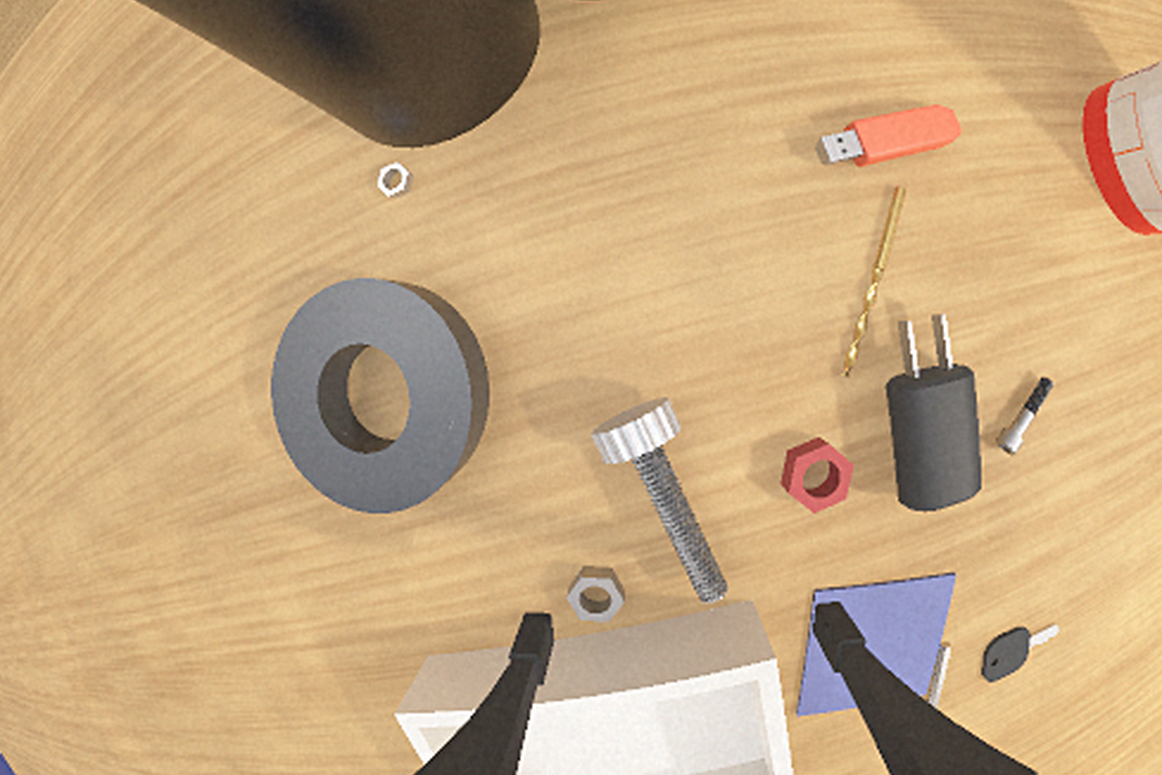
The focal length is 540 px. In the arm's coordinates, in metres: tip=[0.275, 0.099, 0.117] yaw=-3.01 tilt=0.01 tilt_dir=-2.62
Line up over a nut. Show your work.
Nut: pixel (592, 605)
Going straight down, the gripper lands at: (675, 560)
Error right in the image ≈ -0.027 m
Error up in the image ≈ -0.015 m
Image right, in the arm's axes = (cos(yaw), sin(yaw)) = (cos(-3.01), sin(-3.01)) = (-0.991, -0.131)
Image up, in the arm's axes = (-sin(yaw), cos(yaw)) = (0.131, -0.991)
Move = error right * image right + error up * image up = -0.027 * (-0.991, -0.131) + (-0.015) * (0.131, -0.991) = (0.025, 0.018) m
New position = tip + move = (0.275, 0.099) + (0.025, 0.018) = (0.300, 0.117) m
Length of the move = sqrt(0.025^2 + 0.018^2) = 0.031 m
Lined up before the move (within 0.02 m)? 0.031 >= 0.02, so no
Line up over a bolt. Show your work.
Bolt: pixel (661, 486)
Going straight down, the gripper lands at: (675, 560)
Error right in the image ≈ -0.005 m
Error up in the image ≈ 0.031 m
Image right, in the arm's axes = (cos(yaw), sin(yaw)) = (cos(-3.01), sin(-3.01)) = (-0.991, -0.131)
Image up, in the arm's axes = (-sin(yaw), cos(yaw)) = (0.131, -0.991)
Move = error right * image right + error up * image up = -0.005 * (-0.991, -0.131) + 0.031 * (0.131, -0.991) = (0.009, -0.030) m
New position = tip + move = (0.275, 0.099) + (0.009, -0.030) = (0.284, 0.069) m
Length of the move = sqrt(0.009^2 + (-0.030)^2) = 0.031 m
Lined up before the move (within 0.02 m)? 0.031 >= 0.02, so no
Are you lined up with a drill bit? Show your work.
Drill bit: pixel (875, 274)
Going straight down, the gripper lands at: (675, 560)
Error right in the image ≈ 0.063 m
Error up in the image ≈ 0.092 m
Image right, in the arm's axes = (cos(yaw), sin(yaw)) = (cos(-3.01), sin(-3.01)) = (-0.991, -0.131)
Image up, in the arm's axes = (-sin(yaw), cos(yaw)) = (0.131, -0.991)
Move = error right * image right + error up * image up = 0.063 * (-0.991, -0.131) + 0.092 * (0.131, -0.991) = (-0.050, -0.099) m
New position = tip + move = (0.275, 0.099) + (-0.050, -0.099) = (0.225, 0.000) m
Length of the move = sqrt((-0.050)^2 + (-0.099)^2) = 0.111 m
Lined up (within 0.02 m)? 0.111 >= 0.02, so no
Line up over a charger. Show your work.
Charger: pixel (935, 426)
Going straight down, the gripper lands at: (675, 560)
Error right in the image ≈ 0.075 m
Error up in the image ≈ 0.048 m
Image right, in the arm's axes = (cos(yaw), sin(yaw)) = (cos(-3.01), sin(-3.01)) = (-0.991, -0.131)
Image up, in the arm's axes = (-sin(yaw), cos(yaw)) = (0.131, -0.991)
Move = error right * image right + error up * image up = 0.075 * (-0.991, -0.131) + 0.048 * (0.131, -0.991) = (-0.068, -0.057) m
New position = tip + move = (0.275, 0.099) + (-0.068, -0.057) = (0.207, 0.042) m
Length of the move = sqrt((-0.068)^2 + (-0.057)^2) = 0.089 m
Lined up before the move (within 0.02 m)? 0.089 >= 0.02, so no
